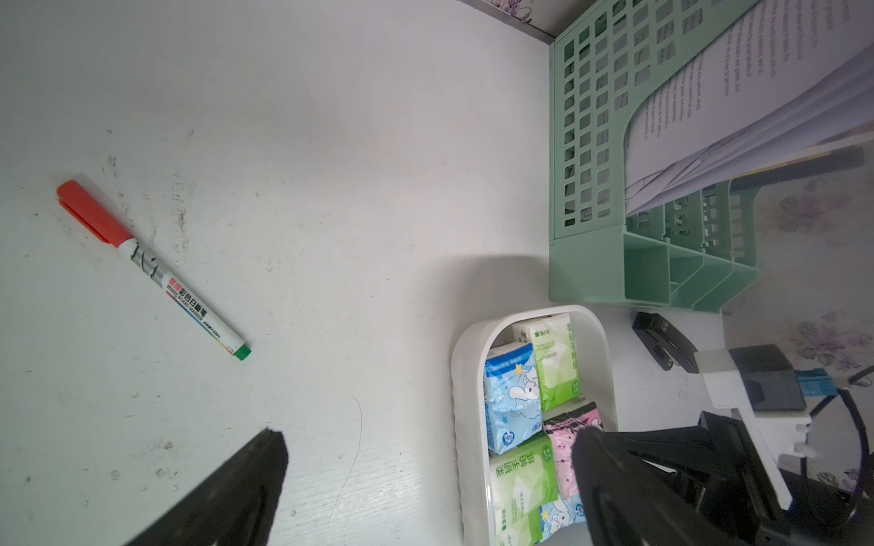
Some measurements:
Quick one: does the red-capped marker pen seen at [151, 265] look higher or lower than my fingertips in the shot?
The red-capped marker pen seen at [151, 265] is higher in the shot.

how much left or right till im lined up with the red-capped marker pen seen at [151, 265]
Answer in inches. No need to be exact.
Best guess: 7 inches left.

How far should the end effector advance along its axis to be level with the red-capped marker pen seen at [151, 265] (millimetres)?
Still 117 millimetres.

